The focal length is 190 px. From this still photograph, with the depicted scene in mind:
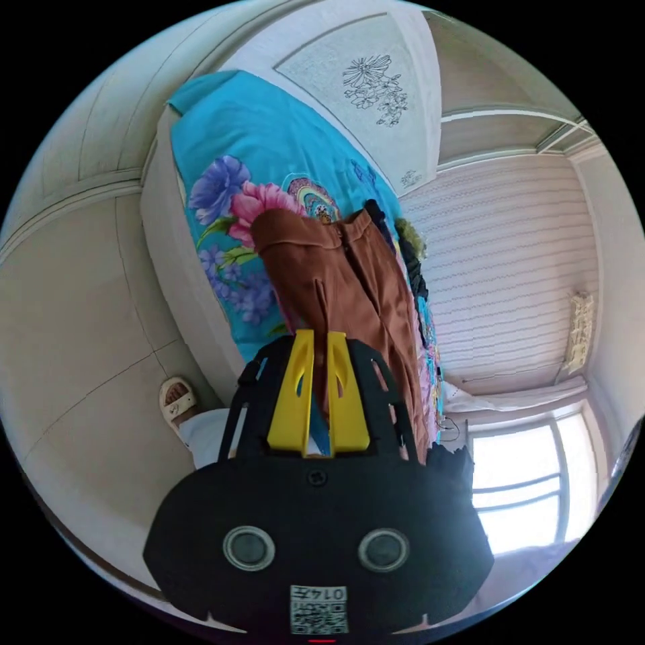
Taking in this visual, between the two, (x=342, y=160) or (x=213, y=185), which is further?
(x=342, y=160)

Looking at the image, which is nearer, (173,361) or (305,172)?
(305,172)

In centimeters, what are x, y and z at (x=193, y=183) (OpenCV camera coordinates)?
(-18.7, -20.7, 18.0)

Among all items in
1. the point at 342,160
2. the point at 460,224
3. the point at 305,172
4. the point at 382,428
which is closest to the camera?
the point at 382,428

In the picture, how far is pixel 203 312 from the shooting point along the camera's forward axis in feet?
0.888

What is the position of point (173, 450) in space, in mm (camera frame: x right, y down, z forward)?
(-501, 402, 429)

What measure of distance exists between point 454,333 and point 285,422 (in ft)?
8.394

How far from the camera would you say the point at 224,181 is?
0.191m

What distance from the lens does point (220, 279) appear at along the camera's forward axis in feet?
0.730

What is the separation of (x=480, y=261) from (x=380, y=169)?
58.61 inches

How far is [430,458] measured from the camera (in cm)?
87.2

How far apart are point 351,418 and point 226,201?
281 millimetres

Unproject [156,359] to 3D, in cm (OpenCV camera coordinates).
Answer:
(-56.7, 10.2, 48.6)

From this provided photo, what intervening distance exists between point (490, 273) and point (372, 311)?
217.4cm

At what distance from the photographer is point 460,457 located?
0.810 metres

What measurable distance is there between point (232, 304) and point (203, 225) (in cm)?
12.0

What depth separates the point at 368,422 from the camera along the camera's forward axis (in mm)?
68

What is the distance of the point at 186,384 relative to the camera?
523 millimetres

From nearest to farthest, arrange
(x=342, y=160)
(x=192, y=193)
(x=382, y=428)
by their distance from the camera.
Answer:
(x=382, y=428) → (x=192, y=193) → (x=342, y=160)

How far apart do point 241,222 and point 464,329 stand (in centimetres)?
252.4

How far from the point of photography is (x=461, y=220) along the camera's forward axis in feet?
4.819

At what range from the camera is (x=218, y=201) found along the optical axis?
7.76 inches

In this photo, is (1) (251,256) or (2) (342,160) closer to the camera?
(1) (251,256)
